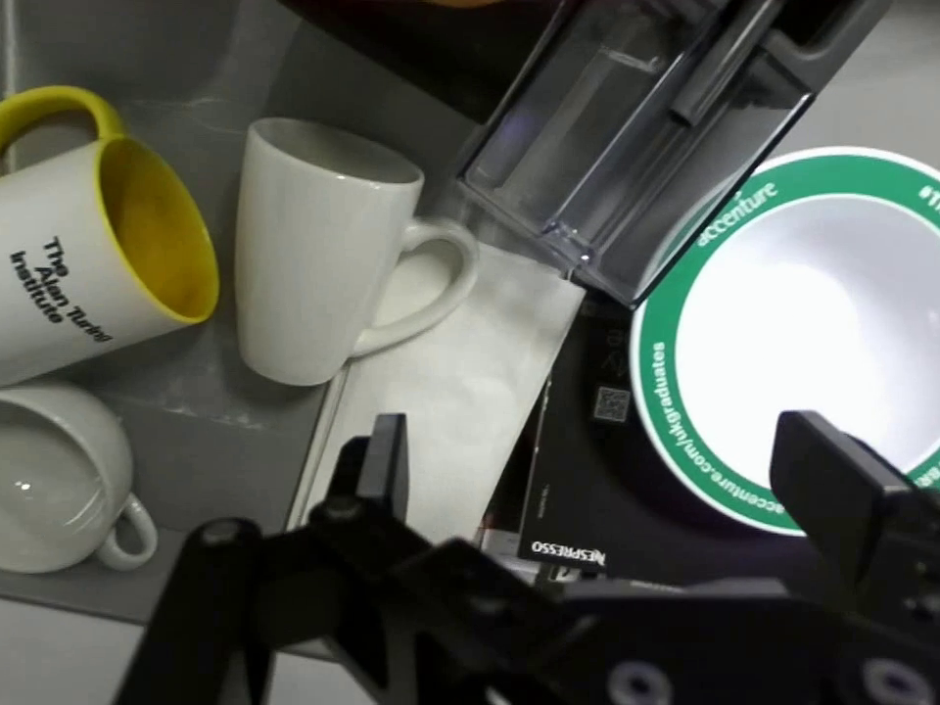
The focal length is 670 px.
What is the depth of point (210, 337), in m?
0.342
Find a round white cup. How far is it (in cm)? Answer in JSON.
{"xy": [19, 475], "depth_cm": 34.6}
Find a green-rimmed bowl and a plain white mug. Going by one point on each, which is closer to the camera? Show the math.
Green-rimmed bowl: at (835, 333), depth ~ 29.8 cm
Plain white mug: at (323, 259), depth ~ 26.2 cm
Depths: 26.2 < 29.8
Answer: plain white mug
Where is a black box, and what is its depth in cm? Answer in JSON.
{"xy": [566, 500], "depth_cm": 33.4}
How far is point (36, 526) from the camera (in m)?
0.339
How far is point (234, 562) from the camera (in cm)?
9.9
